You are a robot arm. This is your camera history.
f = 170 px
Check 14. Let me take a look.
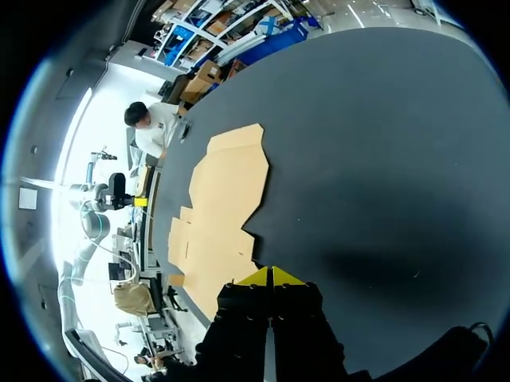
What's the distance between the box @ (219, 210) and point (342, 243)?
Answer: 22.5cm
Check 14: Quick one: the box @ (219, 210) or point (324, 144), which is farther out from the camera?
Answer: the box @ (219, 210)
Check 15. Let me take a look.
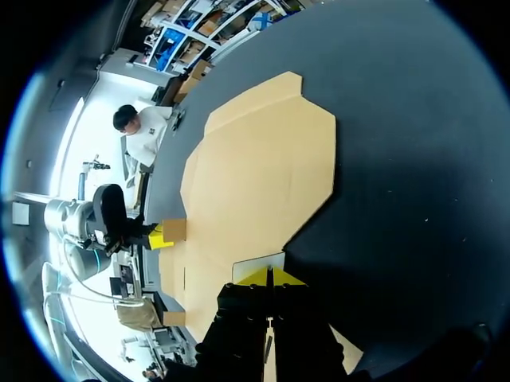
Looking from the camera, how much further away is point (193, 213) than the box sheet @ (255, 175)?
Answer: 8.1cm
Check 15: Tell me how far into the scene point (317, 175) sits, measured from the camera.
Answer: 11.2cm
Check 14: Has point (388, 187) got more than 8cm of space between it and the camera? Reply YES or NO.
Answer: YES
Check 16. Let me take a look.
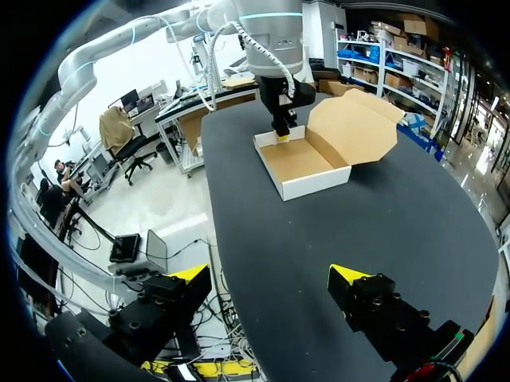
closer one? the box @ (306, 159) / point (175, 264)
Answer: the box @ (306, 159)
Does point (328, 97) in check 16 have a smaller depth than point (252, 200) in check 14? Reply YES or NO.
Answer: NO
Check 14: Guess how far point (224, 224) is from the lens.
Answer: 28.9cm
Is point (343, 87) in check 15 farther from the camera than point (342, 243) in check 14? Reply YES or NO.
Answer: NO
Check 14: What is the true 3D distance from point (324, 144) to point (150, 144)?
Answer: 158.7cm
